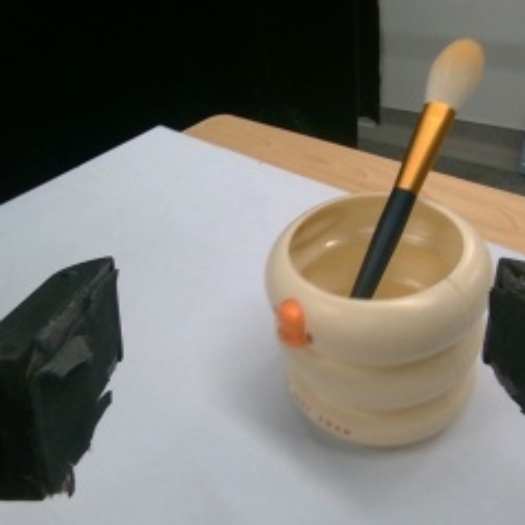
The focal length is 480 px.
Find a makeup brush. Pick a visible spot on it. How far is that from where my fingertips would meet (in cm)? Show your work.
Where the fingertips would meet: pixel (295, 292), depth ≈ 11.2 cm
Makeup brush: pixel (455, 76), depth ≈ 22.5 cm
Ahead = object depth − fingertip depth = 22.5 − 11.2 = 11.3 cm
Right of the fingertips ≈ 8.5 cm
Down from the fingertips ≈ -9.5 cm
Total distance = √(ahead² + right² + down²) = √(11.3² + 8.5² + (-9.5)²) = 17.0 cm
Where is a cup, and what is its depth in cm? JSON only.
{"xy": [380, 351], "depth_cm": 19.7}
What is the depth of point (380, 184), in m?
0.476
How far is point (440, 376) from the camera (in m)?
0.212
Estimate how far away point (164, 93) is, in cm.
141.6
